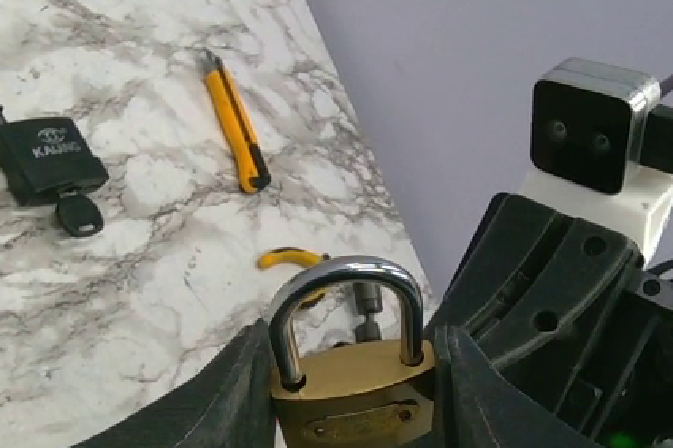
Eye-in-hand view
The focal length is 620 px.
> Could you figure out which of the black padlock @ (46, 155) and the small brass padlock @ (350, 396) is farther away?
the black padlock
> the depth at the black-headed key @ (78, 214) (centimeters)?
39.0 cm
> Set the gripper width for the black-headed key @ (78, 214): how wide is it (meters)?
0.030 m
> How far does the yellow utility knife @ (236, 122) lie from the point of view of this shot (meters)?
0.575 m
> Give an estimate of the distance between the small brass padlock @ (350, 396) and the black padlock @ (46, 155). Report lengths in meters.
0.335 m
